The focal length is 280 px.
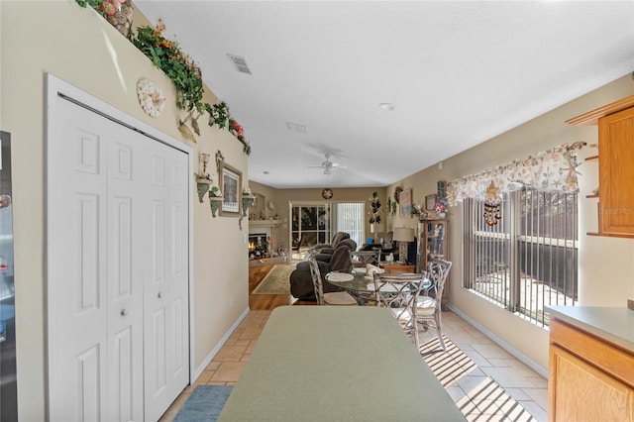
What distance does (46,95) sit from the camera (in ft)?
3.55

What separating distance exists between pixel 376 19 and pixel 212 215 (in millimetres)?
2230

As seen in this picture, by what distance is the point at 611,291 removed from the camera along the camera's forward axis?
1914 millimetres

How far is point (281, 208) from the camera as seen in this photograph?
9.41 m

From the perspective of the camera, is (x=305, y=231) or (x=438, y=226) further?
(x=305, y=231)

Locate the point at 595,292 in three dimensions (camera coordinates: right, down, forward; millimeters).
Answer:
(2042, 599, 2027)

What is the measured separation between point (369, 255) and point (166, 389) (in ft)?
11.0

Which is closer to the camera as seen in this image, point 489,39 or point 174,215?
point 489,39

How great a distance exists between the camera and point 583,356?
145 centimetres

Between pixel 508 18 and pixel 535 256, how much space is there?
2241 millimetres

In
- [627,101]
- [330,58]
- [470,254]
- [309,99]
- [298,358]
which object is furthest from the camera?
[470,254]

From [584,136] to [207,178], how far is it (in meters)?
3.06

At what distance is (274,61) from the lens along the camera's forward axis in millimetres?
2215

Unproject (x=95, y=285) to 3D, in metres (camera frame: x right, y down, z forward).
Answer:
(-1.10, 0.37, 1.37)

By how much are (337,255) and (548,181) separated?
273 cm

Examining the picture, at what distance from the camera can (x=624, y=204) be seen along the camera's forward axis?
1500 millimetres

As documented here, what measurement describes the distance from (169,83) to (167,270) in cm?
138

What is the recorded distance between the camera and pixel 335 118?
10.9ft

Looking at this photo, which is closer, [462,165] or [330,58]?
[330,58]

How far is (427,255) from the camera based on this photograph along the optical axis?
4531mm

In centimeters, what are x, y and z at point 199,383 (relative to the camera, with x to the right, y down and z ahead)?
(-102, 150, 240)

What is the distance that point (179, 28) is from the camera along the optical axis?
6.49 ft

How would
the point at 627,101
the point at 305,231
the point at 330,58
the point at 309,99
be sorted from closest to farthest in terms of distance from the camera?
the point at 627,101
the point at 330,58
the point at 309,99
the point at 305,231
